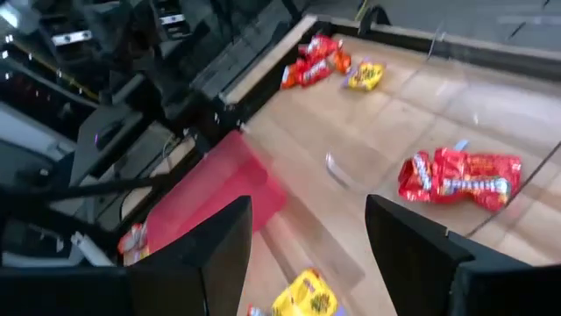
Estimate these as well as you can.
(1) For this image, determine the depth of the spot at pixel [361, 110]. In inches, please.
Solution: 19.3in
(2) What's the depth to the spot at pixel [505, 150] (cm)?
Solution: 32.5cm
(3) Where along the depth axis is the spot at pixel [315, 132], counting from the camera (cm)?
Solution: 52.4cm
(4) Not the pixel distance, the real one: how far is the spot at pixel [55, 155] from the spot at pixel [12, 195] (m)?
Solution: 3.031m
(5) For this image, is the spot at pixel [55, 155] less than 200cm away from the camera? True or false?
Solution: False
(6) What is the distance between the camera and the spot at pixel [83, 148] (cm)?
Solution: 113.4cm
